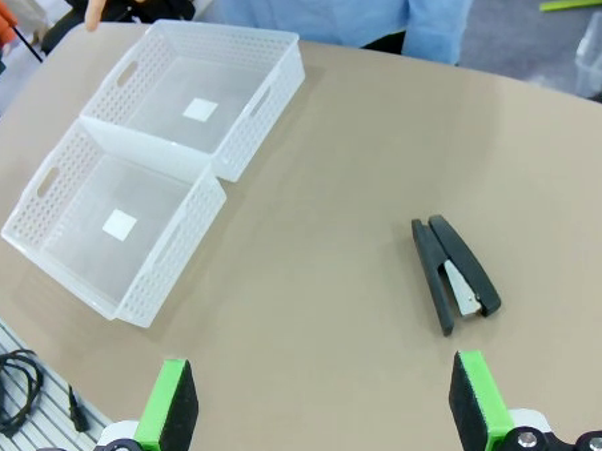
Which has the lower depth value, the stapler located at column 456, row 274 or the surface at column 57, row 293? Reply in plain English. The stapler located at column 456, row 274 is closest.
Which is nearer in depth, the surface at column 51, row 124 or the surface at column 514, row 39? Reply in plain English. It looks like the surface at column 51, row 124 is nearer.
Which of these is closer to the viewer: the surface at column 477, row 273 or the surface at column 536, row 68? Reply in plain English. The surface at column 477, row 273 is closest.
Which is at less depth: the surface at column 8, row 133 or the surface at column 582, row 294? Reply in plain English. That would be the surface at column 582, row 294.
Please determine how far apart the stapler located at column 456, row 274 and the surface at column 477, row 273 are. Reply in plain English. 0.8 in
What's the length of the vector from the surface at column 57, row 293 to the surface at column 8, row 133? Reply in plain English. Close to 18.2 in.
What's the 3D distance the surface at column 514, row 39 to the surface at column 51, row 124? Reply in plain English. Just about 68.6 in.
